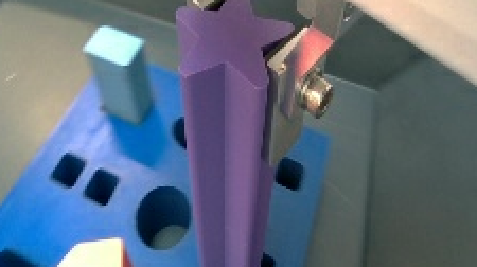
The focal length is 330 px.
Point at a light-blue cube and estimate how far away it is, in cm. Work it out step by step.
Location: (115, 56)
Opposite edges: (96, 77), (144, 70)
Apparent size = √((144 − 96)² + (77 − 70)²) = 49 px
Physical size ≈ 4.0 cm
Distance = focal length × physical size / apparent size = 330 × 4.0 / 49 = 26.9 cm
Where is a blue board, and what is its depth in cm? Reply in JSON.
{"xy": [98, 174], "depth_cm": 27.4}
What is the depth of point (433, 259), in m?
0.24
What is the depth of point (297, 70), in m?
0.11
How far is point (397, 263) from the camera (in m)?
0.26
